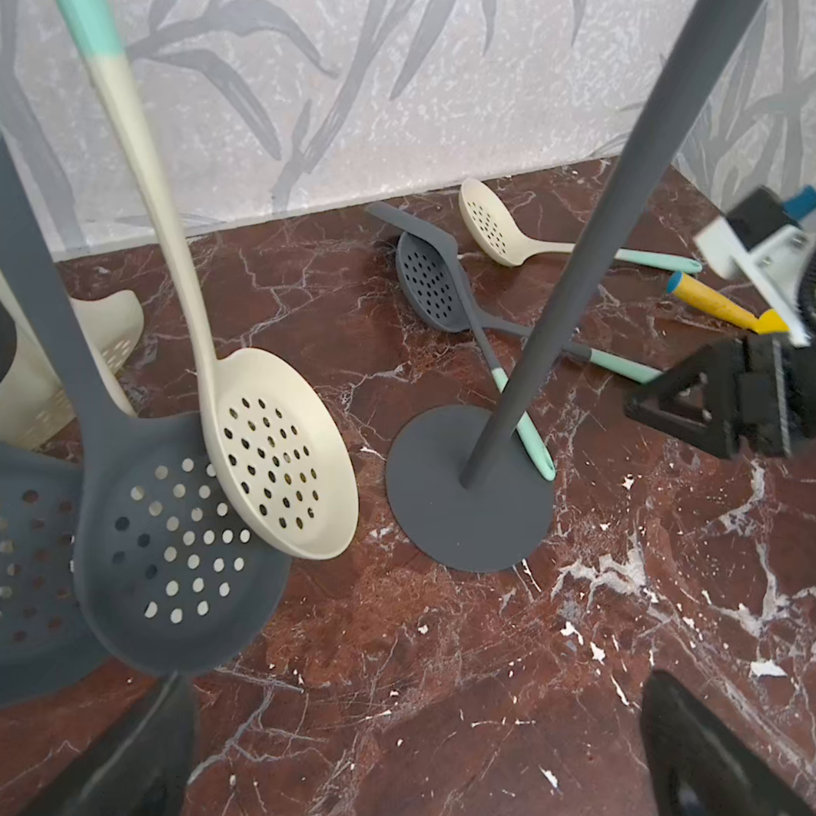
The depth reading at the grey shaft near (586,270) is 247 mm.
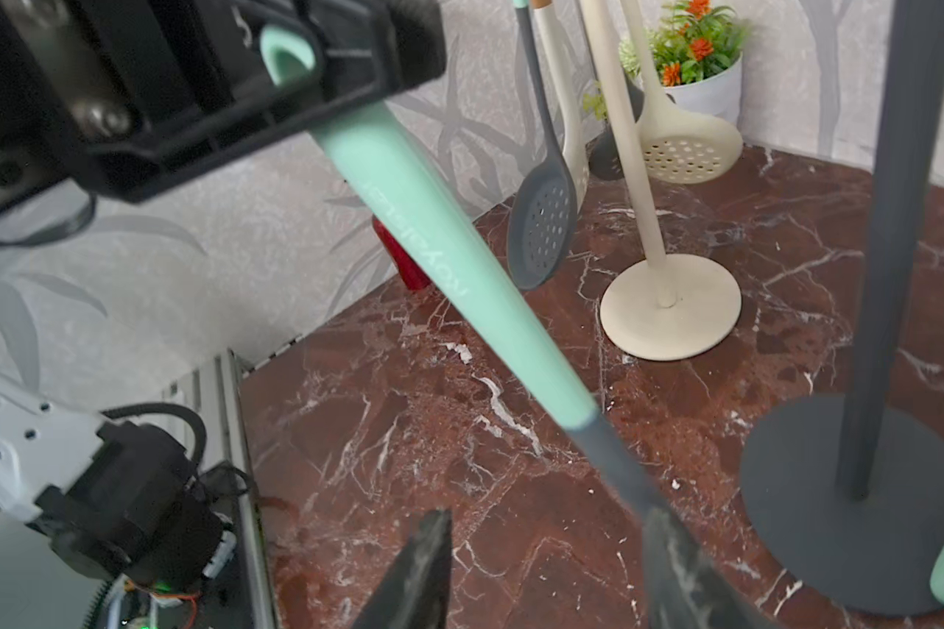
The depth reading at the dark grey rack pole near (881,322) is 237 mm.
